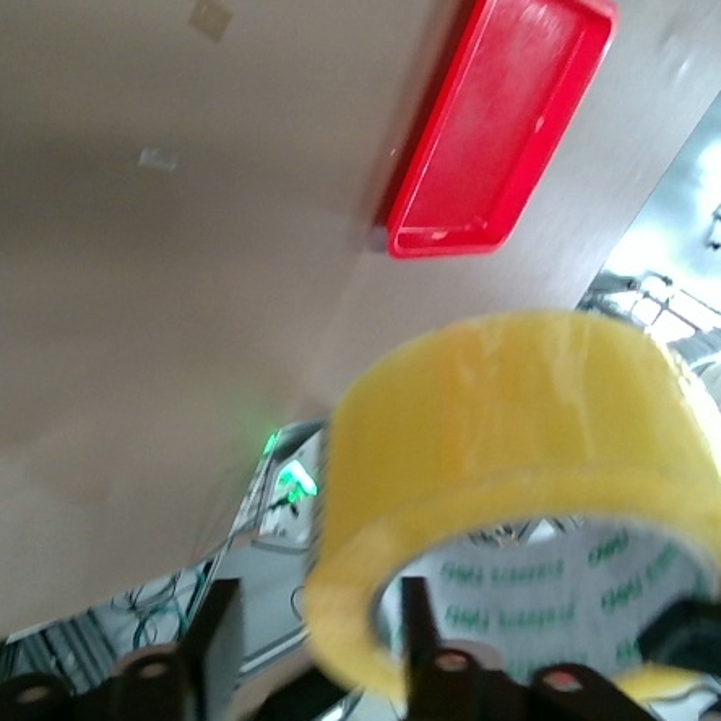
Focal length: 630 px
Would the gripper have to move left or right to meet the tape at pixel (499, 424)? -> right
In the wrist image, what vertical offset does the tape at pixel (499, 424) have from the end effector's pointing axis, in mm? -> 50 millimetres up
